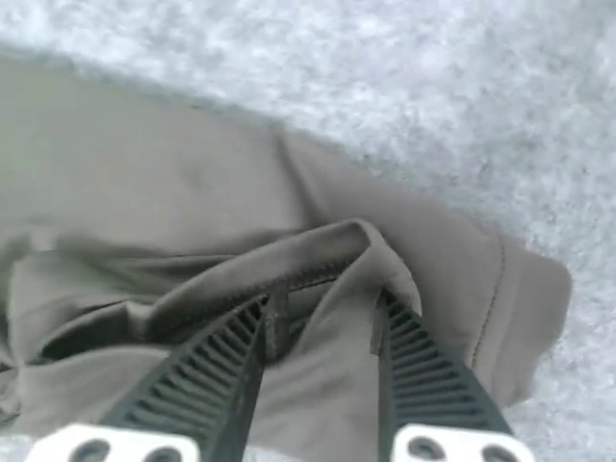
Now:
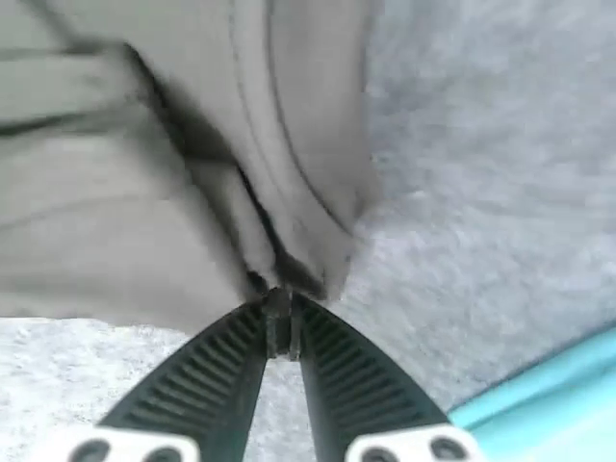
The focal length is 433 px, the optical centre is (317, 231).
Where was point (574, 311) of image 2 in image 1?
out of view
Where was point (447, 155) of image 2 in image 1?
[550, 371]
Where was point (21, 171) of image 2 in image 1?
hidden
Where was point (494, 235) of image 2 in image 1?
[570, 433]
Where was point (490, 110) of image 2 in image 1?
[585, 345]
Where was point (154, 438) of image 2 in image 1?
on the gripper
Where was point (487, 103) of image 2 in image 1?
[584, 340]
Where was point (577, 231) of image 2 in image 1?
out of view
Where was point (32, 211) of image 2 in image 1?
hidden
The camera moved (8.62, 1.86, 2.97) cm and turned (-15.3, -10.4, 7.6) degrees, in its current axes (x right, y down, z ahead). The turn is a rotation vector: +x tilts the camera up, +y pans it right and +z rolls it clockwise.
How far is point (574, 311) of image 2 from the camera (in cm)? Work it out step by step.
Match in image 1: out of view, so can't triangulate
Depth by eye ≈ 15.3 cm
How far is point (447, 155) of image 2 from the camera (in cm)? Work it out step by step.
Match in image 1: (550, 371)
Lens distortion: small
Corrected for the turn = (550, 371) rotated by (15.3, 10.4, -7.6) degrees = (661, 221)
Disparity in x = 661 - 447 = 214 px
Pixels from centre = 661 - 317 = 344 px
Depth = (focal length * move right - pixels from centre * move ahead) / disparity = (433 * 8.62 - 344 * 2.97) / 214 = (3732.46 - 1021.68) / 214 = 2710.78 / 214 = 12.7 cm
